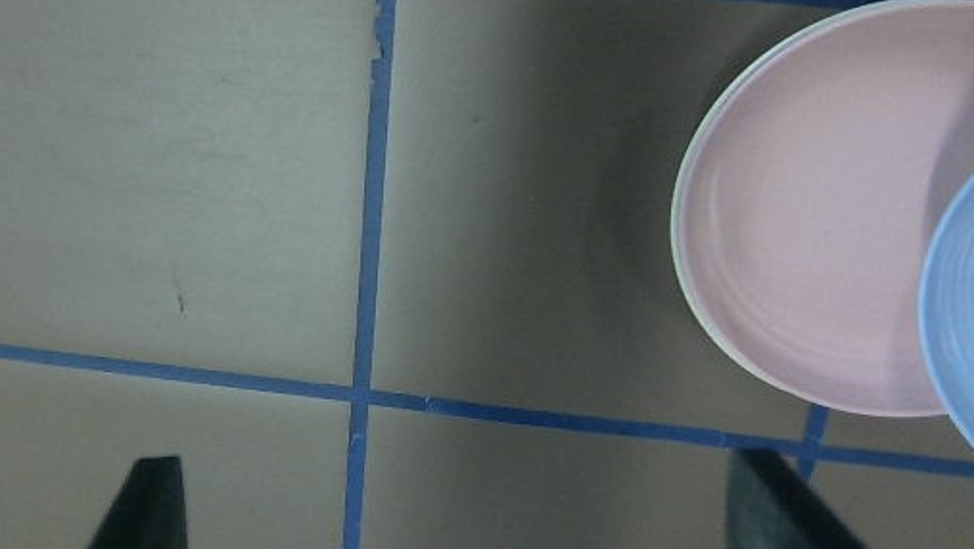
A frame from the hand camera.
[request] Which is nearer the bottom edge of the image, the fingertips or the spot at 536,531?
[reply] The spot at 536,531.
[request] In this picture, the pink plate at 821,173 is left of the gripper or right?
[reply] right
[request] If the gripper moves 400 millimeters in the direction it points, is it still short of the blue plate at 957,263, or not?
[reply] No.
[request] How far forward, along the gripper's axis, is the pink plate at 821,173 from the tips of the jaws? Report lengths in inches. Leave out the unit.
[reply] 10.5
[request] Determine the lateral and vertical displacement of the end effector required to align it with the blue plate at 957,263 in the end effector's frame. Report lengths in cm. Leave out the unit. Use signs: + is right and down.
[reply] [26.4, 2.6]
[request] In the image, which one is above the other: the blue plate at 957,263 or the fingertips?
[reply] The blue plate at 957,263.
